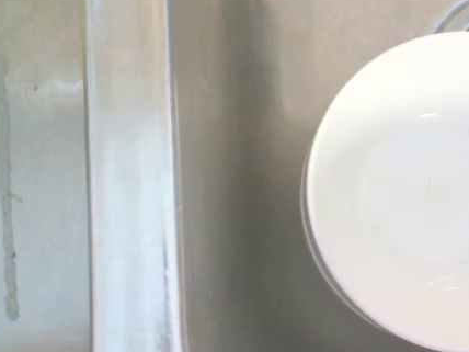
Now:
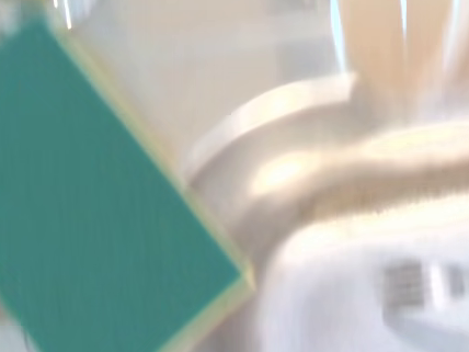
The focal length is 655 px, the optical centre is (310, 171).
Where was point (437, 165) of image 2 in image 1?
out of view
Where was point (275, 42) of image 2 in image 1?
out of view
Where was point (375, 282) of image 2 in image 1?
out of view
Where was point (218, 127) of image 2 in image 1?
out of view
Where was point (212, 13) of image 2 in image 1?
out of view
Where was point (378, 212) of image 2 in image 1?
out of view
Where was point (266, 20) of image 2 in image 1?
out of view
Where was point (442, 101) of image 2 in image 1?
out of view
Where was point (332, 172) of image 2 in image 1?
out of view
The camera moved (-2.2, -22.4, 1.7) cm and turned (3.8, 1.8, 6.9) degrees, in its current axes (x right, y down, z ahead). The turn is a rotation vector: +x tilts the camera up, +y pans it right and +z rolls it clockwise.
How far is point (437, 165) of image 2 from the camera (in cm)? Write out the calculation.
Match in image 1: out of view, so can't triangulate
Estimated depth: about 41.9 cm
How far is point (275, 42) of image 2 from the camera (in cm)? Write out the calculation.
Match in image 1: out of view, so can't triangulate
Estimated depth: about 42.3 cm
